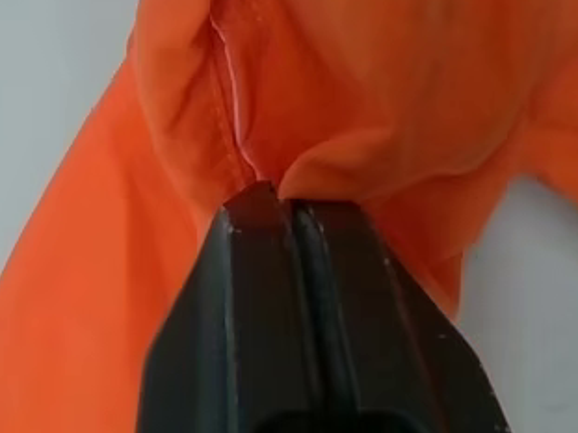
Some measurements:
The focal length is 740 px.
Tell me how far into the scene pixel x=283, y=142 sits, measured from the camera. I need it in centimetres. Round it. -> about 10cm
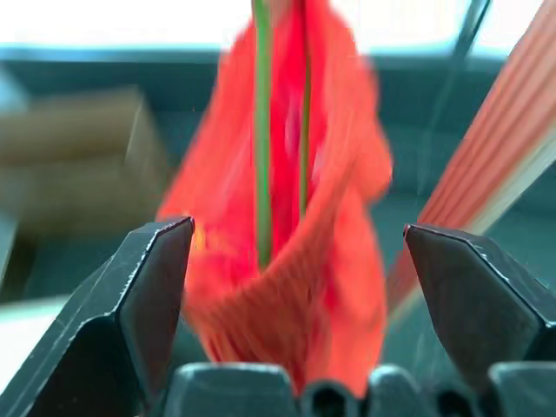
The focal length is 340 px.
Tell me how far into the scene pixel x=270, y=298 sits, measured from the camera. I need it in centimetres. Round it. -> about 12cm
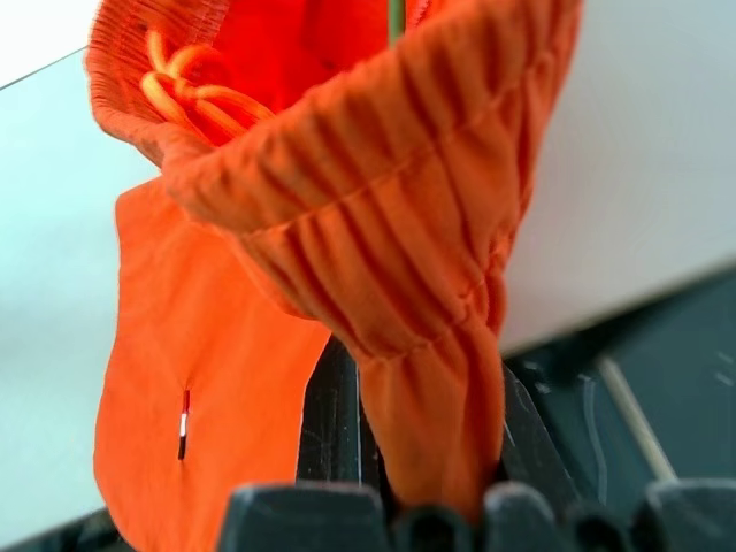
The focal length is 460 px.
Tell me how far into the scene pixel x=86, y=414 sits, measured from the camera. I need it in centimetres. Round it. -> about 29cm
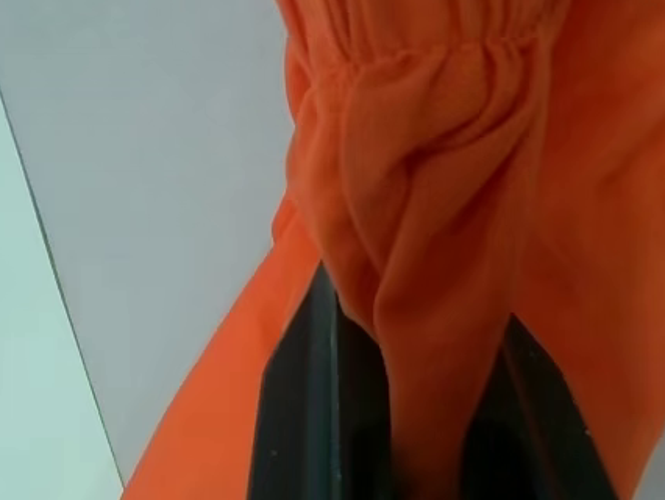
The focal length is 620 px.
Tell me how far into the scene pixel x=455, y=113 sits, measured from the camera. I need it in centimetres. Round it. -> about 6cm
